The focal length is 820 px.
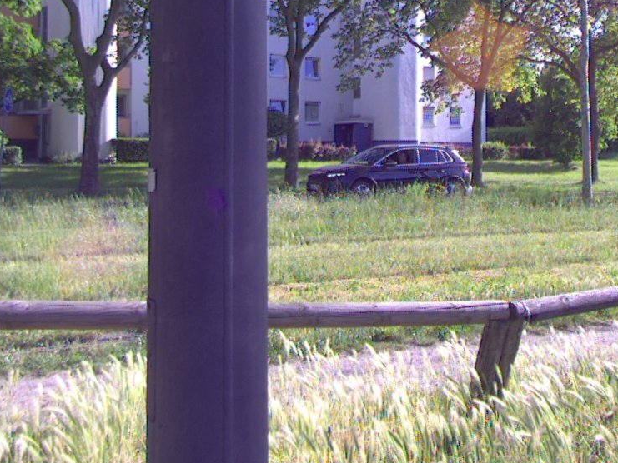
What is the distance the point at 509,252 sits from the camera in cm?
991

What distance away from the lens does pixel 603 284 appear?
7576 millimetres

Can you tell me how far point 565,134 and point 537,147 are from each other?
10179 millimetres

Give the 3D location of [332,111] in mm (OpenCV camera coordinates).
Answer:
(1596, -7642, 53698)

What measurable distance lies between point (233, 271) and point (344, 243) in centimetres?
262

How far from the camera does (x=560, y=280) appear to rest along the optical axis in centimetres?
740

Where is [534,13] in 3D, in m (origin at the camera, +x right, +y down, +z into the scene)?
(9.17, -8.47, 32.38)

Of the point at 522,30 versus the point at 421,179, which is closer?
the point at 421,179

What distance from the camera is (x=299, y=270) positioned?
8.63 m

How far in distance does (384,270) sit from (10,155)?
32.9 metres

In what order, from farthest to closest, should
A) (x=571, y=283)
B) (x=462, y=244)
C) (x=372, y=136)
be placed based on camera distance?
(x=372, y=136) → (x=462, y=244) → (x=571, y=283)

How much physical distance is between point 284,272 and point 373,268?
102 centimetres

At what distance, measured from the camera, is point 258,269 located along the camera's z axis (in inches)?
338

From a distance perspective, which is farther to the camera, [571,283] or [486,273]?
[486,273]

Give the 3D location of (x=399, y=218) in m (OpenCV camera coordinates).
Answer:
(1.52, -0.21, 13.63)

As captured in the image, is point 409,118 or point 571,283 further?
point 409,118

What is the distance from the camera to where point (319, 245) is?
35.4 feet

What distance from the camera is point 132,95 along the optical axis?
2170 millimetres

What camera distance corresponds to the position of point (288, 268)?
8.82 metres

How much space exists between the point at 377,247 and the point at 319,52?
4450cm

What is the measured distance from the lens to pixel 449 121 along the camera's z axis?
5967 cm

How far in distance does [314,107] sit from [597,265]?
147 ft

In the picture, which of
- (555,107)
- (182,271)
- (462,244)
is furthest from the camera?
(555,107)
